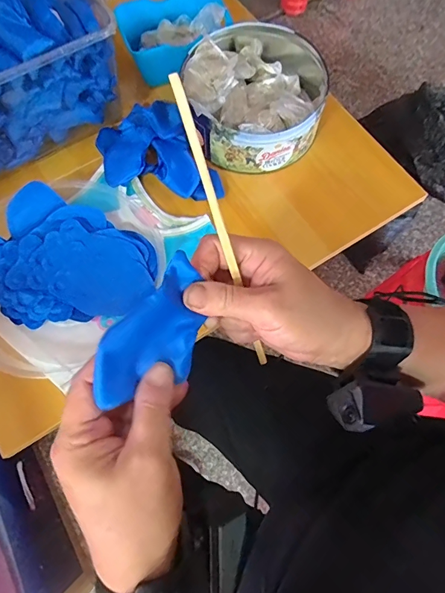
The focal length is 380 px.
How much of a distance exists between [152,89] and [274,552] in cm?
60.9

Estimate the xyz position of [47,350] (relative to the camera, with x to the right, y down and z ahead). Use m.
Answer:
(-0.199, 0.062, 0.438)

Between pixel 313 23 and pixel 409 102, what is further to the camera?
pixel 313 23

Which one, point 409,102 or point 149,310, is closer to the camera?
point 149,310

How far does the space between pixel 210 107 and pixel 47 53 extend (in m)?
0.193

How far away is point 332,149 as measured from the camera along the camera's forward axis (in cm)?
53.1

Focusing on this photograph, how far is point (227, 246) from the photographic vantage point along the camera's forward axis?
0.250m

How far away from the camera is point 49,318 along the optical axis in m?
0.442

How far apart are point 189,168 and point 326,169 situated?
7.30 inches

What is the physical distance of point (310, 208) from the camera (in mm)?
508

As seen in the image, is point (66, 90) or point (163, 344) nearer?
point (163, 344)

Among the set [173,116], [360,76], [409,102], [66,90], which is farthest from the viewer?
[360,76]

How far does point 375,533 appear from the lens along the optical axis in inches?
9.63

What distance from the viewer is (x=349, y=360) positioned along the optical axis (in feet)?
0.921

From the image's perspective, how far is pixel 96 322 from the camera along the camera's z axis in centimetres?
44.7

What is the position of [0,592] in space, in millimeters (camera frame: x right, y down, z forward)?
(-303, 403, 523)

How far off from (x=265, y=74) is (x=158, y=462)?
1.719 ft

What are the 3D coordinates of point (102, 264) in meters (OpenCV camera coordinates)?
(-0.143, -0.038, 0.457)

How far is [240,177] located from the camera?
51.4 centimetres

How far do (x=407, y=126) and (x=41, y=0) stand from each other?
0.709 metres

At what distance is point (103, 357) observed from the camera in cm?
22.8

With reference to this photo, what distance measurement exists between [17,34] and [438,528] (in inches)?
22.33

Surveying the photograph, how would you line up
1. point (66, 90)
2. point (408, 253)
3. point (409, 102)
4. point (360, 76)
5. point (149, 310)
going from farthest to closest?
point (360, 76)
point (408, 253)
point (409, 102)
point (66, 90)
point (149, 310)
